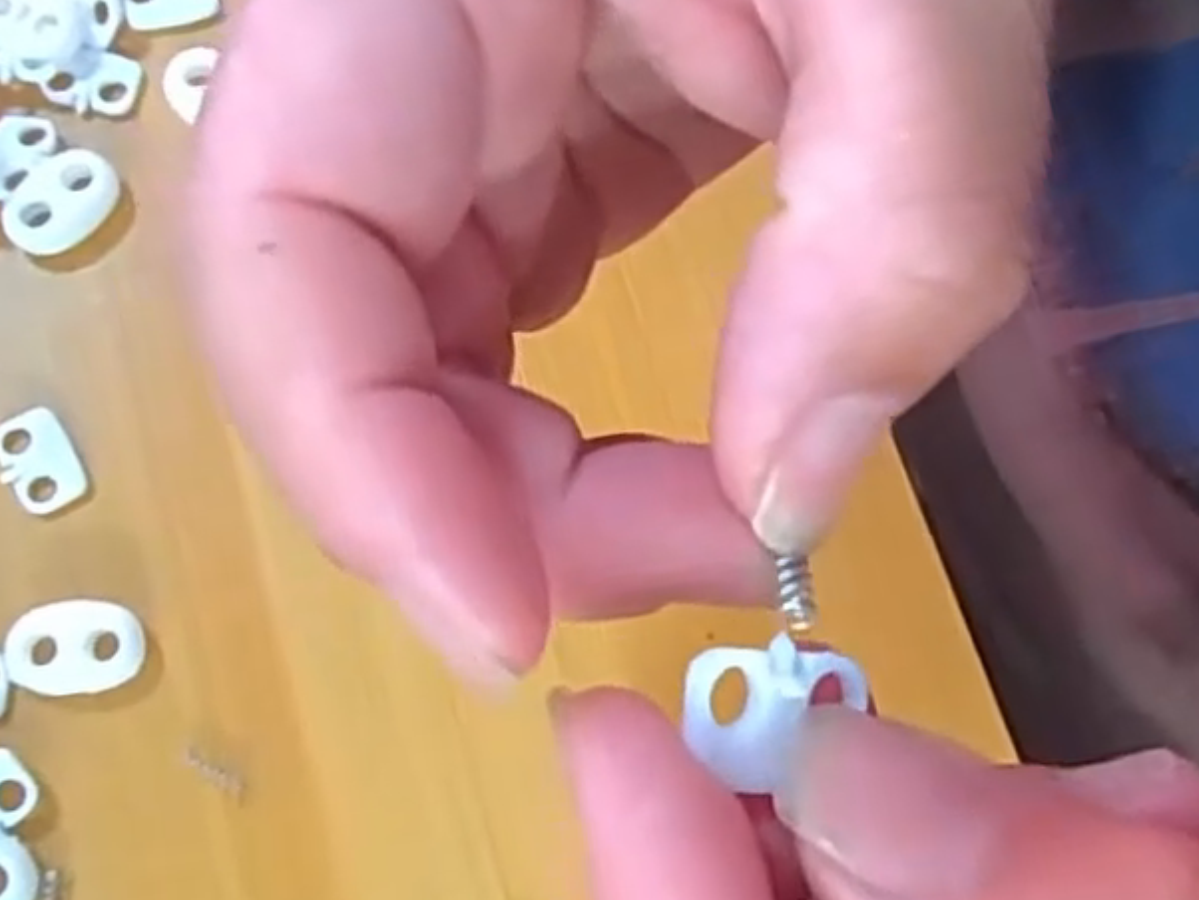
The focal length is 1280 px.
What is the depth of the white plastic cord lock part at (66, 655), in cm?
21.7
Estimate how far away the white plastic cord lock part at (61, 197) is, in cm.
24.0
